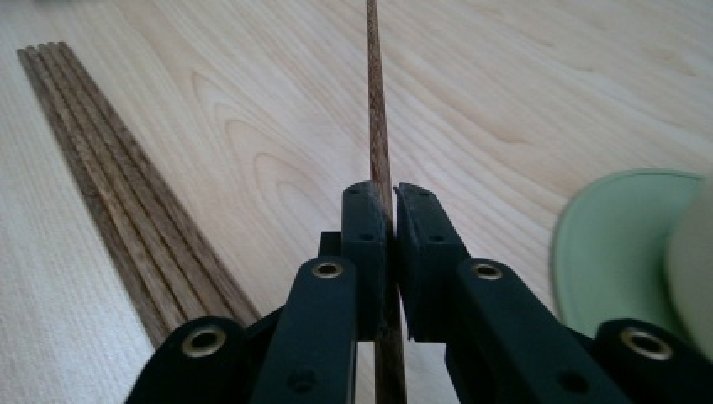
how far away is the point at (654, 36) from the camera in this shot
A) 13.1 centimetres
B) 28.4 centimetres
B
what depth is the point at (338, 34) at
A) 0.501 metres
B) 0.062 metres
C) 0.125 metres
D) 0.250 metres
D
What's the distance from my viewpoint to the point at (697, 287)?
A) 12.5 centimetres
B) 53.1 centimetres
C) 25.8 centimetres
A
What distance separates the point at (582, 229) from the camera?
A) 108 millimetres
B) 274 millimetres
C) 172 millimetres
C
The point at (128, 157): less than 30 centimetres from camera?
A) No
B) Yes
B
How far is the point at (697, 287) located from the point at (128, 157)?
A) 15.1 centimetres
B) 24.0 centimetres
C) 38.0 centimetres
B
